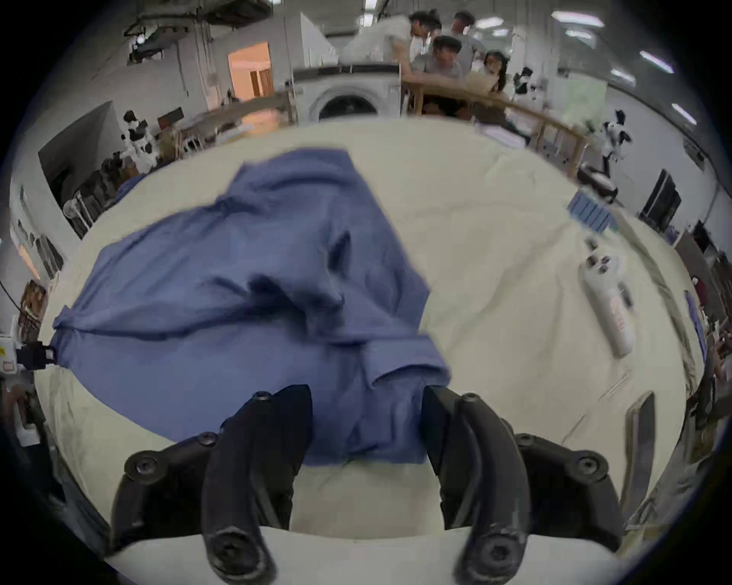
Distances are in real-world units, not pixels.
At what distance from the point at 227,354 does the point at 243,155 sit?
20.64 inches

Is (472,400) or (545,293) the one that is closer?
(472,400)

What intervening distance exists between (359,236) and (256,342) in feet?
0.41

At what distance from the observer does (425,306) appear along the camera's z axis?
0.16 m

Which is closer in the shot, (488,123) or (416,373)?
(416,373)

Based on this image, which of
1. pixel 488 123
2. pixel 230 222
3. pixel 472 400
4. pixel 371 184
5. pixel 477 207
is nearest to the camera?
pixel 472 400

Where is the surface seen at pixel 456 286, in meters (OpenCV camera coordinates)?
(0.073, -0.005, 0.166)

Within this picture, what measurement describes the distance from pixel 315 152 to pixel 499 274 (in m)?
0.26

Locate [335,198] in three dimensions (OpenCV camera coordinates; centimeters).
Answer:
(-3.3, -10.3, 22.1)

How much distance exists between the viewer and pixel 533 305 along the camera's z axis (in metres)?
0.15

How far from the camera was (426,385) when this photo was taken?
0.454 feet

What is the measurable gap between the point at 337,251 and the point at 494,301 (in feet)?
0.49

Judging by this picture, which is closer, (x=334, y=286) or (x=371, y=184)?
(x=334, y=286)

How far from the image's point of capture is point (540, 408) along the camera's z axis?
4.16 inches

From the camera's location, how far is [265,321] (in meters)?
0.17

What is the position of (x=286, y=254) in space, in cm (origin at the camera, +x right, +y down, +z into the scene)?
(-8.2, -3.9, 21.2)

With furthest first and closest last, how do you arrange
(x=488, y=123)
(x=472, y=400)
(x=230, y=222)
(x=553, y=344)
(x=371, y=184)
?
(x=488, y=123), (x=371, y=184), (x=230, y=222), (x=553, y=344), (x=472, y=400)

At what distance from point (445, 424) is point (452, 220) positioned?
0.20m

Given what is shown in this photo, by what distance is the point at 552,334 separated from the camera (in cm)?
13.7

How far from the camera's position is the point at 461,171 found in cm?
29.9

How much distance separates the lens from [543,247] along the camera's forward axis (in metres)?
0.20

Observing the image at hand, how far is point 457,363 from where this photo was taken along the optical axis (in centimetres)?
13.2

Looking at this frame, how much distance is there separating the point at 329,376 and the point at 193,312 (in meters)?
0.13
